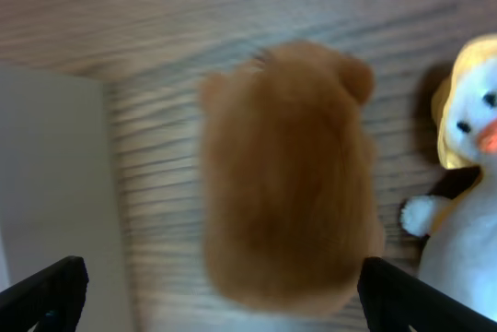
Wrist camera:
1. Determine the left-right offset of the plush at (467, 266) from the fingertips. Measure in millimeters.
right: 94
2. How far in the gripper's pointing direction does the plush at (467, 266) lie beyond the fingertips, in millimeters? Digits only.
15
